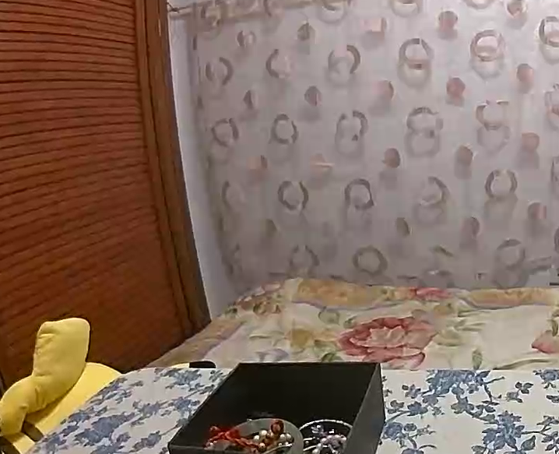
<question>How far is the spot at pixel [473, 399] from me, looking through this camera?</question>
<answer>around 14.8 inches</answer>
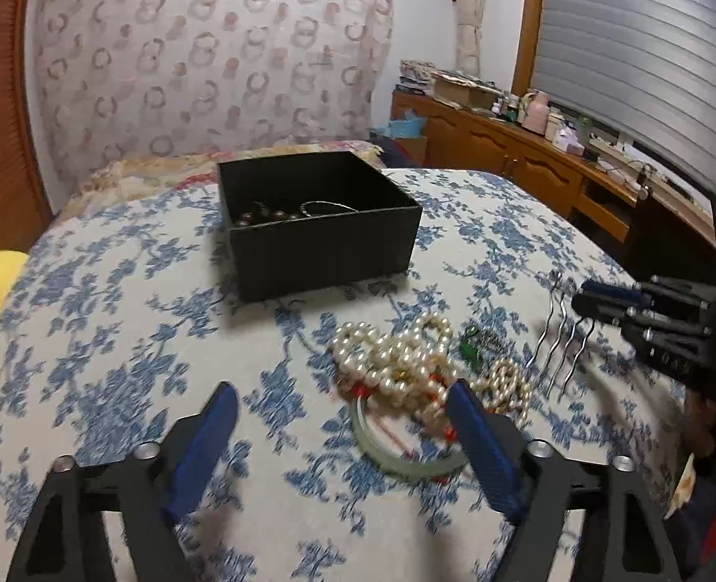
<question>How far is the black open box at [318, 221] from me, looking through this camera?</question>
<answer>around 7.2 inches</answer>
